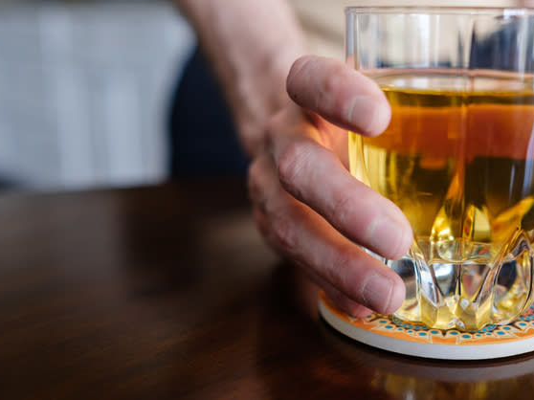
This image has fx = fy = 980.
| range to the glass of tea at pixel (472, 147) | 31.9 cm |
